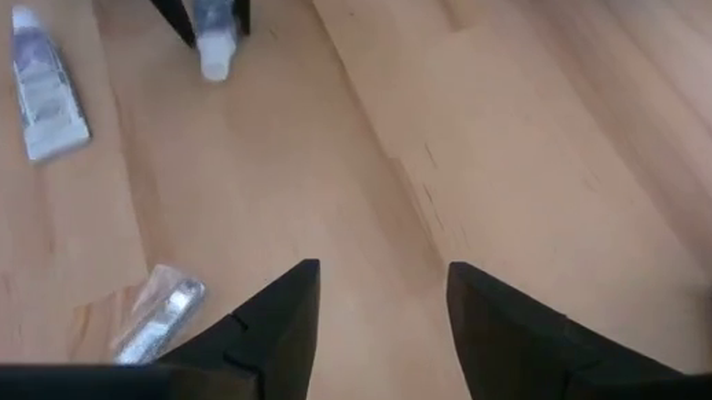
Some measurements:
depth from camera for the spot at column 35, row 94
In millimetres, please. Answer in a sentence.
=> The spot at column 35, row 94 has a depth from the camera of 260 mm.
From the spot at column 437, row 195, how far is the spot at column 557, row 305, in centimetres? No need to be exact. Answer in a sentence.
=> The spot at column 557, row 305 lies at a distance from the spot at column 437, row 195 of about 8 cm.
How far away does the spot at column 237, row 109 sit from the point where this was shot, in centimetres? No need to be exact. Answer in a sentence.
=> The range from the camera to the spot at column 237, row 109 is 26 cm.
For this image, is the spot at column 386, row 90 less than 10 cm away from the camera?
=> no
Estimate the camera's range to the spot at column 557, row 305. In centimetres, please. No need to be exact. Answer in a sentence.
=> The spot at column 557, row 305 sits 21 cm from the camera.
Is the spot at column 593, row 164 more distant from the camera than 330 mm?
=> no
